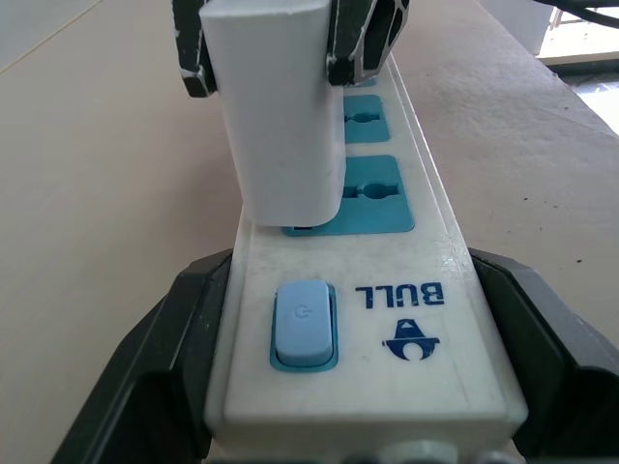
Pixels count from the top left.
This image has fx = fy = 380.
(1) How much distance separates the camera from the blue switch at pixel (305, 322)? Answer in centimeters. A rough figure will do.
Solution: Roughly 7 cm.
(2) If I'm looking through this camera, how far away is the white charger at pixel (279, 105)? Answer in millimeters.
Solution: It's 66 mm away.
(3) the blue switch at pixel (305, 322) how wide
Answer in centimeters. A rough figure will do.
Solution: About 1 cm.
